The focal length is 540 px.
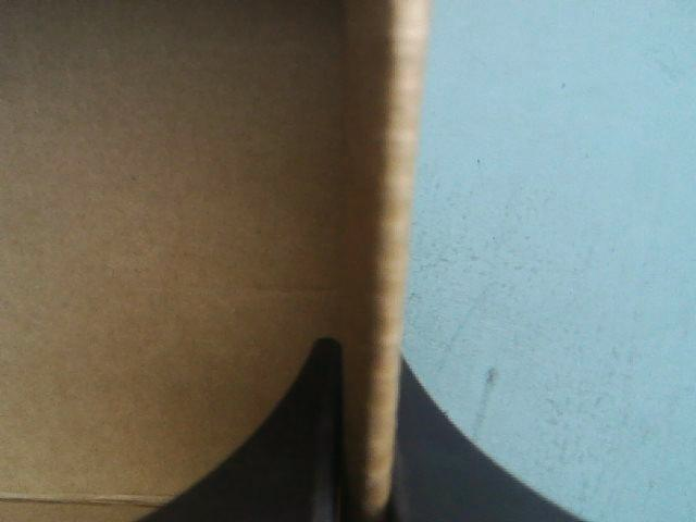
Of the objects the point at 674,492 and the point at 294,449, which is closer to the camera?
the point at 294,449

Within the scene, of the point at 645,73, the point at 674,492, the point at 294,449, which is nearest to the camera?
the point at 294,449

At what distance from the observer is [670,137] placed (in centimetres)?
38.4

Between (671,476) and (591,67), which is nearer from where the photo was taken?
(671,476)

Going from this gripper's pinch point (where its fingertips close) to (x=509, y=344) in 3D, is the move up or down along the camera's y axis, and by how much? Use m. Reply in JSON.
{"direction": "down", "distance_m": 0.038}

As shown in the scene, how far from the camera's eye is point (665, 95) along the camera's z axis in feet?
1.286

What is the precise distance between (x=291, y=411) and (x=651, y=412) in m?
0.331

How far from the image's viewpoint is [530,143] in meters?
0.383

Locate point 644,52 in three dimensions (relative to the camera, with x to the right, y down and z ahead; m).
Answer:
(0.219, -0.135, 0.401)

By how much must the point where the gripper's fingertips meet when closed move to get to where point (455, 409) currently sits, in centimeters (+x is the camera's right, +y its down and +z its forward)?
(6.6, 7.7, 21.5)

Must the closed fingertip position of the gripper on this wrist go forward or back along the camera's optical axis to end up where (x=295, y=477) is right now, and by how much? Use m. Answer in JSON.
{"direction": "back", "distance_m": 0.054}

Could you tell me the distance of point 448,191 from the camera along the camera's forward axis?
374 millimetres

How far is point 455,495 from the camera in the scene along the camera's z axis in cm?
6.4

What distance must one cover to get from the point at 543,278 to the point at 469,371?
0.261ft

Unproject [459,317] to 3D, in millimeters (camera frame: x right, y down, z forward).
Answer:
(74, 53, 352)

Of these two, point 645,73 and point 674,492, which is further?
point 645,73

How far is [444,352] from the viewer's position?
13.64 inches

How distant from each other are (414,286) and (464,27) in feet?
0.658

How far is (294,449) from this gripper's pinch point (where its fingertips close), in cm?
4.7

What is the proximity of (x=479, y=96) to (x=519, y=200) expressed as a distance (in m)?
0.083

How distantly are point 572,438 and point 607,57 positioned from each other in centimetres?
27.0

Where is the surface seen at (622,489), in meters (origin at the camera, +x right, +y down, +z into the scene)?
(0.166, 0.154, 0.327)

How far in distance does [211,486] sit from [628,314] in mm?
351

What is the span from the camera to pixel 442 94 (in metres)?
0.392

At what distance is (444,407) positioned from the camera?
1.108 ft

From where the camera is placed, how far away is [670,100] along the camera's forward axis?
15.38 inches

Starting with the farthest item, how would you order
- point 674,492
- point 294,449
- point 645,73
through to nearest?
point 645,73 → point 674,492 → point 294,449
